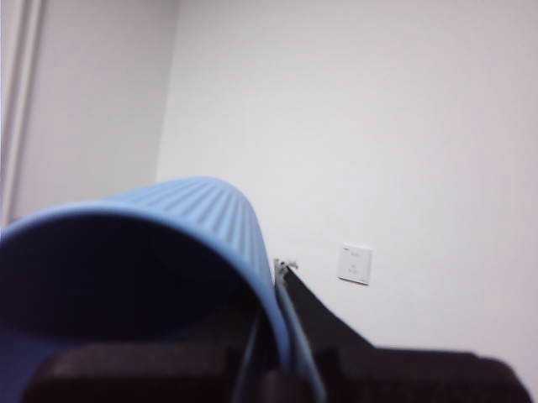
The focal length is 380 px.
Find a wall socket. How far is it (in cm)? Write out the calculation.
Position in the image: (355, 264)
Edge pixels: (352, 282), (357, 244)
Size in pixels = √((357 − 352)² + (282 − 244)²) = 38 px
True size ≈ 9.6 cm
Distance = focal length × true size / size in pixels = 380 × 9.6 / 38 = 96.0 cm
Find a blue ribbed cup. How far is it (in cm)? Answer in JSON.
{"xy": [169, 217], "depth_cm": 8.7}
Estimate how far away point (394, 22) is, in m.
0.974
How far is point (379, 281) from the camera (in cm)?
92.9
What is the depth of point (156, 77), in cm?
126.1
